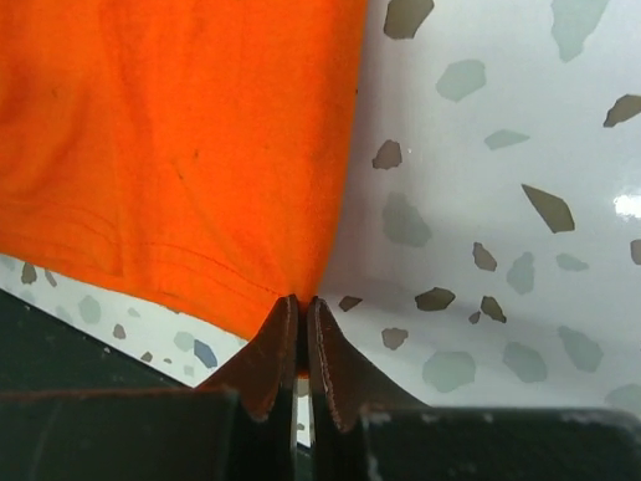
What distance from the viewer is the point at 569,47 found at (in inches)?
5.00

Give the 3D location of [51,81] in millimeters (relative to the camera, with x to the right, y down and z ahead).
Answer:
(-118, -70, 211)

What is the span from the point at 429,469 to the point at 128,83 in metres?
0.20

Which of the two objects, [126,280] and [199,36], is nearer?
[199,36]

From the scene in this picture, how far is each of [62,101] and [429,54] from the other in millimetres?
160

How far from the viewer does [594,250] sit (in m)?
0.14

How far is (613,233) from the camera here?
136 mm

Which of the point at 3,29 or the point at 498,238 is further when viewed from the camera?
the point at 3,29

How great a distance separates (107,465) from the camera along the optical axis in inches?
1.19

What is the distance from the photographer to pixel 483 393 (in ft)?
0.56

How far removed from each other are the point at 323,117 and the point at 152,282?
0.365 ft

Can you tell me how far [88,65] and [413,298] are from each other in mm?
160

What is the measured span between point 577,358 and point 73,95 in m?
0.22

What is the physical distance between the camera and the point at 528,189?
0.467 ft

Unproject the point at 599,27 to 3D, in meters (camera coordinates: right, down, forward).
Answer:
(0.069, -0.053, 0.123)

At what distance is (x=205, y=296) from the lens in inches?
7.89

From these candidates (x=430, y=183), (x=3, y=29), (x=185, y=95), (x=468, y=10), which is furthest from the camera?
(x=3, y=29)

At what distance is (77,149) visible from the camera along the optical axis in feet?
0.71

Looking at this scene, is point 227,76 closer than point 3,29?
Yes

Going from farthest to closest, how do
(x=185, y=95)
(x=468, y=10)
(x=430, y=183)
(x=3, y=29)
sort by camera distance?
(x=3, y=29), (x=185, y=95), (x=430, y=183), (x=468, y=10)

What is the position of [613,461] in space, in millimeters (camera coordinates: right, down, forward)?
(19, 14, 31)

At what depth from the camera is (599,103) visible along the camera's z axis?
12.8cm
